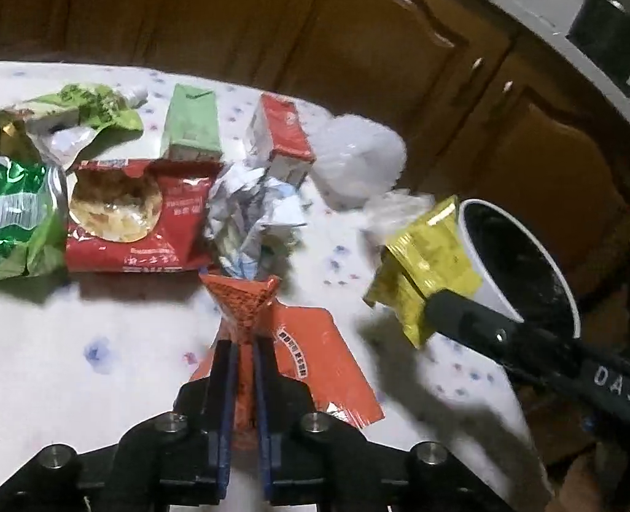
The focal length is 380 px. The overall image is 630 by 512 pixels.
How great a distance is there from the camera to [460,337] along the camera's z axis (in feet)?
0.531

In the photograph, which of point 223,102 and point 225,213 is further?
point 223,102

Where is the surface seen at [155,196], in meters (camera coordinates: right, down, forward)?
(-0.076, -0.029, 0.170)

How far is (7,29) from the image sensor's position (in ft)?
2.613

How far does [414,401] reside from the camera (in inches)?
8.31

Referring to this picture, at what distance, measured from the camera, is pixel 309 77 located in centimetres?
76.6

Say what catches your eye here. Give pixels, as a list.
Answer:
- dark pot (605, 30)
- pale countertop (534, 10)

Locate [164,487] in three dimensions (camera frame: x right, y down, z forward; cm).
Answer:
(-2.7, 4.6, 5.9)

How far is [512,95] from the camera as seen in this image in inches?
23.36

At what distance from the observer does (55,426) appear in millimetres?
113

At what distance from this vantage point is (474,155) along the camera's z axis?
686 mm

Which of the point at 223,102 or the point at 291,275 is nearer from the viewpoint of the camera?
the point at 291,275

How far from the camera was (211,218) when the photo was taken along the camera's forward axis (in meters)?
0.183

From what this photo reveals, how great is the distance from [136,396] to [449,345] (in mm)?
210

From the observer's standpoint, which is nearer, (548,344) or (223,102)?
(548,344)

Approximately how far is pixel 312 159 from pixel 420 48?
54.6 cm

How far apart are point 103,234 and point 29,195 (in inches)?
1.70

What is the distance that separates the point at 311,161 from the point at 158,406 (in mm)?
182
